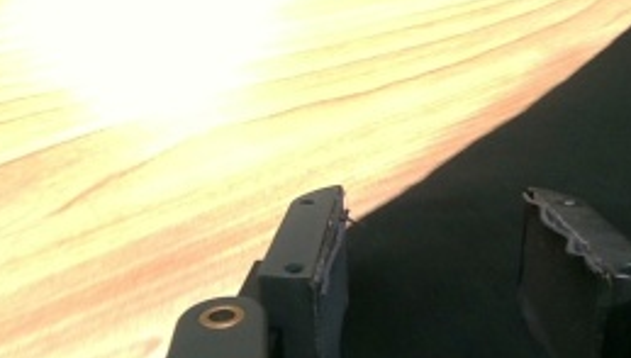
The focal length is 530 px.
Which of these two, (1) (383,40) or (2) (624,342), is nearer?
(2) (624,342)

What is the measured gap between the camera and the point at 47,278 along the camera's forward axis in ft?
0.473

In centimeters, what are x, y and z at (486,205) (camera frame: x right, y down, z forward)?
(5.6, 0.9, 16.8)

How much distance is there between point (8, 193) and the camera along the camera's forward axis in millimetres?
157

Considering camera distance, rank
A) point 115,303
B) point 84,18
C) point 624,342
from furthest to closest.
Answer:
point 84,18, point 115,303, point 624,342

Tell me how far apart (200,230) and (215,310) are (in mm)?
84

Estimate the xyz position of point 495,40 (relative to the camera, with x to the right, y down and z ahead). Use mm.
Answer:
(77, -59, 223)

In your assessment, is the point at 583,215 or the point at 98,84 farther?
the point at 98,84

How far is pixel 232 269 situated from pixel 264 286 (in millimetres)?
76

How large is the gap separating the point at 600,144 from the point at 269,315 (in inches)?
6.67

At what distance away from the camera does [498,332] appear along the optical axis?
136 millimetres

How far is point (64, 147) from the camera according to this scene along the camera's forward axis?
0.168 meters

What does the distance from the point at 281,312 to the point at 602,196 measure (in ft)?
0.492

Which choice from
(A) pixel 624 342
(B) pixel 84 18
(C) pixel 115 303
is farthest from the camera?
(B) pixel 84 18

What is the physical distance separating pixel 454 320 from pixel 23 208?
0.399ft

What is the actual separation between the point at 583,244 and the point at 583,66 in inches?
6.76

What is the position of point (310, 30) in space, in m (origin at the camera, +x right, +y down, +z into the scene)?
(-0.001, -0.057, 0.210)

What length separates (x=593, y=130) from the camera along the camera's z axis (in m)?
0.198

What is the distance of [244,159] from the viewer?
0.173m

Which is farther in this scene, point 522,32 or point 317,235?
point 522,32

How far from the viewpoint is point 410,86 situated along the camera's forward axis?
200mm

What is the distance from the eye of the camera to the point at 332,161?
176mm

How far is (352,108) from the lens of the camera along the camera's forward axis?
190 millimetres
